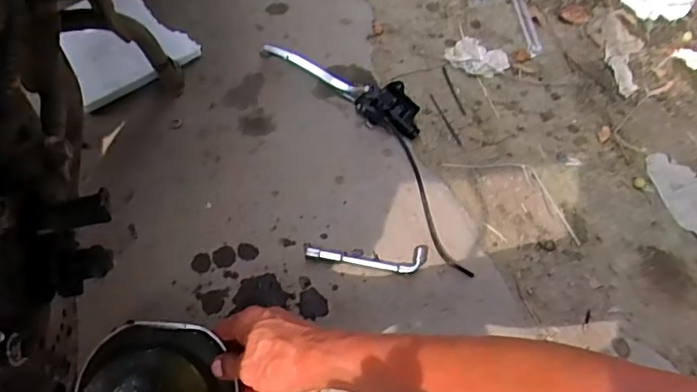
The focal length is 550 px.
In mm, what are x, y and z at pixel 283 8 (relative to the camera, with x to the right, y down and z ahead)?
(-94, -270, 794)

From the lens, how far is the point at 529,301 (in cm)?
62.2

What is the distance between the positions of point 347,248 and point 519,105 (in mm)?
307

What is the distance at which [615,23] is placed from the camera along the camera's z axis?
77.9cm

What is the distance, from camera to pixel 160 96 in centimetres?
72.4

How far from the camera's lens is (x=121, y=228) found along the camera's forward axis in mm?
642

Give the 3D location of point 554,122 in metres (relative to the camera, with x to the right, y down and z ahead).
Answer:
(0.270, -0.096, 0.722)

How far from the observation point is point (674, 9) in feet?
2.540

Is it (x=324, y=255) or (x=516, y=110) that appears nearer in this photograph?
(x=324, y=255)

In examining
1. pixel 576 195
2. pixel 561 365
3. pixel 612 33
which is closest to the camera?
pixel 561 365

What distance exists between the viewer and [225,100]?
2.393 feet

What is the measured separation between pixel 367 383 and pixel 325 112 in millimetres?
402

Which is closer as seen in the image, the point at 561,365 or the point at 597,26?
the point at 561,365

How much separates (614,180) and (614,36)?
22.2 centimetres

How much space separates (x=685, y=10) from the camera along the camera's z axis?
0.768m

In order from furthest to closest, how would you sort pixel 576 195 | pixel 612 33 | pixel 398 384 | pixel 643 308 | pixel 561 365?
1. pixel 612 33
2. pixel 576 195
3. pixel 643 308
4. pixel 398 384
5. pixel 561 365

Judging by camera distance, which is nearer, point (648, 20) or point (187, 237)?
point (187, 237)

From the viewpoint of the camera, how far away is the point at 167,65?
686 millimetres

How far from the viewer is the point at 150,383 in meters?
0.545

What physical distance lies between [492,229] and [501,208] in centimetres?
3.2

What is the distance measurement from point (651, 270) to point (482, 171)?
0.721 feet

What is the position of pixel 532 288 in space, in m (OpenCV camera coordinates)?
(0.209, 0.105, 0.628)

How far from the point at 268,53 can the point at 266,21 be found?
82mm
